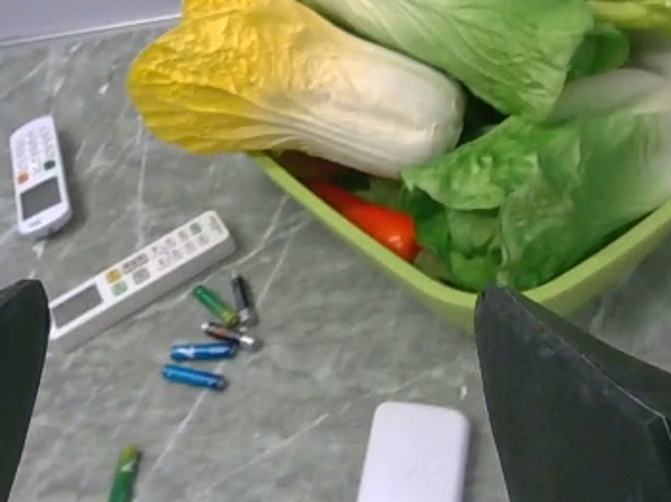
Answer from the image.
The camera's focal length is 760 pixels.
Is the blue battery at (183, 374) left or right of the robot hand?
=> Left
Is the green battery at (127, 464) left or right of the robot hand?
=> Left
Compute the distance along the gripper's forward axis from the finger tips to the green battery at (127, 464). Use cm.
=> ~9.4 cm
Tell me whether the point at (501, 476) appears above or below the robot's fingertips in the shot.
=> Below
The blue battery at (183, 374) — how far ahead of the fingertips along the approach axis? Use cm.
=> ~15.3 cm
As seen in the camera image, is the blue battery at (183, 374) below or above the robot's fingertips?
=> Below
